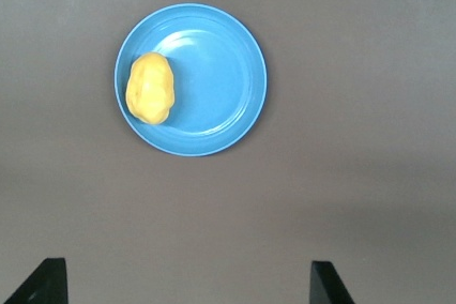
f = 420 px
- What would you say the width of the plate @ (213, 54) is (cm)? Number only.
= 19.7
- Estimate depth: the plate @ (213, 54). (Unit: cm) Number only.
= 54.7
